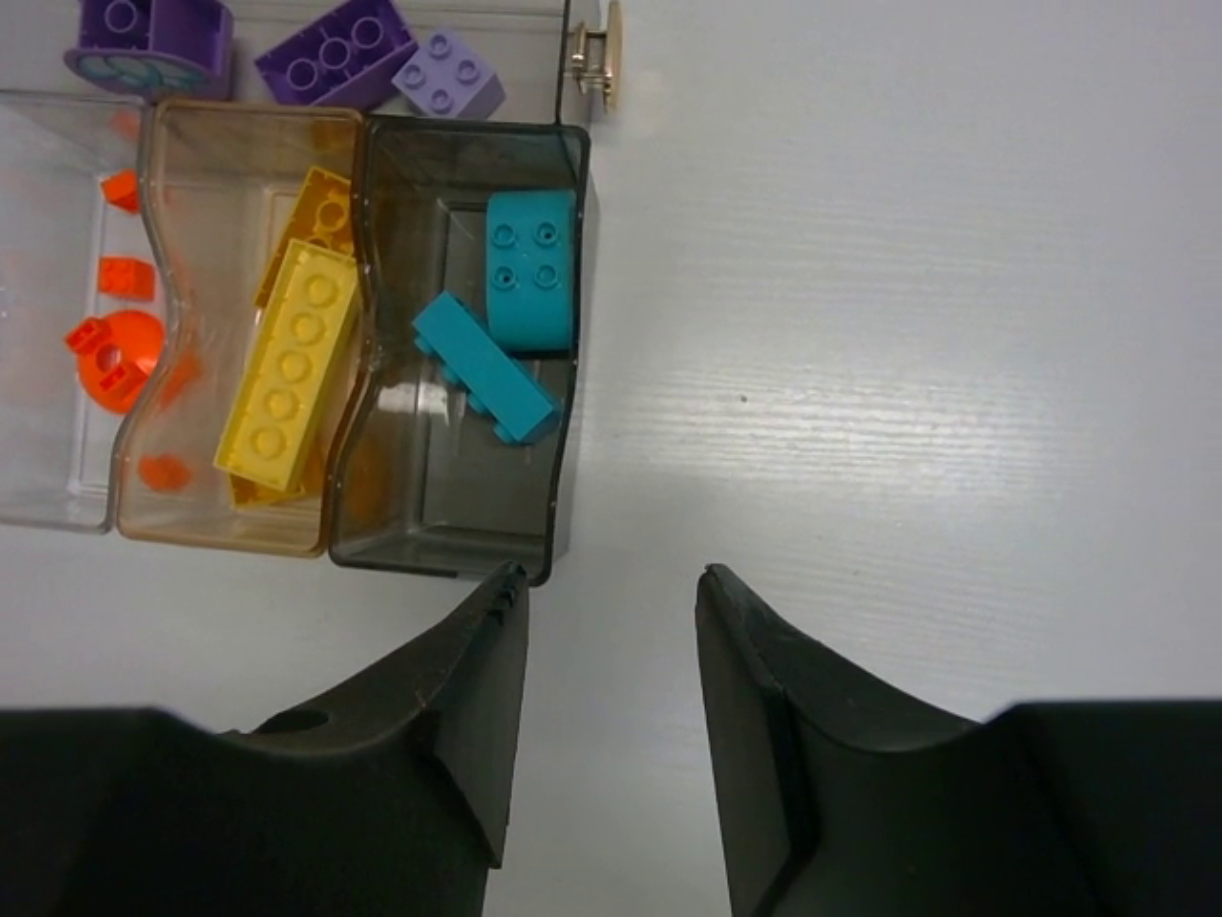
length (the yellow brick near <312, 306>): 3.7 inches
